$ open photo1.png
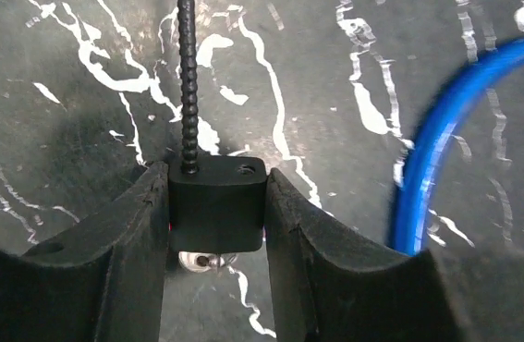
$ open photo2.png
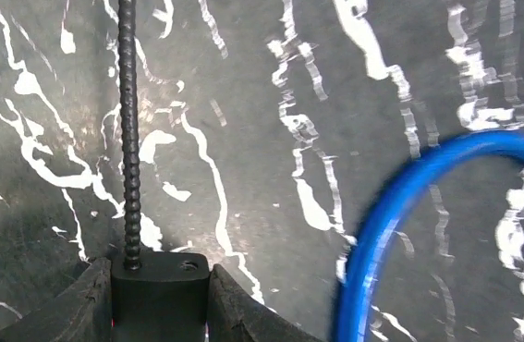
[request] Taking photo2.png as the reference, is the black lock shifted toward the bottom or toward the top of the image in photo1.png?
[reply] Toward the top.
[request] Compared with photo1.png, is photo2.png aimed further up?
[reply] Yes.
